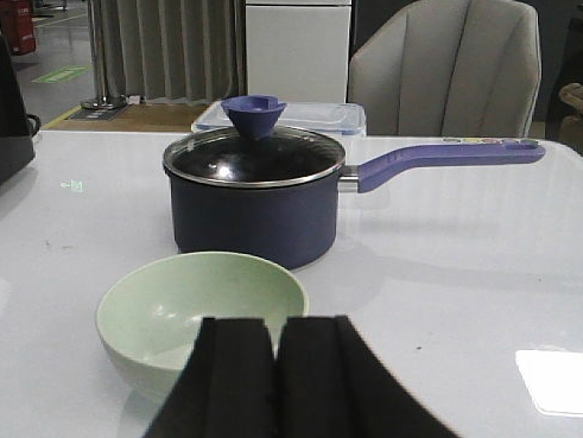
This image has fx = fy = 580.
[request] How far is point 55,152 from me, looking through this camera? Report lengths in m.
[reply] about 0.827 m
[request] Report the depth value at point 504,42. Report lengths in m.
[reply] about 1.443 m
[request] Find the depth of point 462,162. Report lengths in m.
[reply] about 0.541 m
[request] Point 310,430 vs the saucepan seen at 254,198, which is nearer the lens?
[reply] point 310,430
